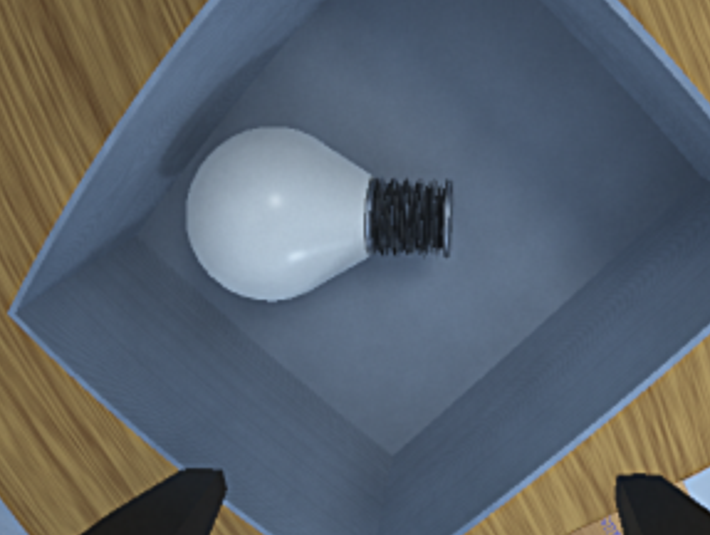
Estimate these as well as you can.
depth at the surface at (273, 313): 26 centimeters
d_depth(the bin near (409, 347), the bulb near (303, 214)): 6 centimeters
far object the surface at (426, 531) vs the surface at (332, 110): the surface at (332, 110)
the surface at (387, 286) distance to camera: 25 centimeters
lens-to-surface at (315, 387) distance: 27 centimeters
front-most of the surface at (498, 187), the surface at (13, 404): the surface at (498, 187)
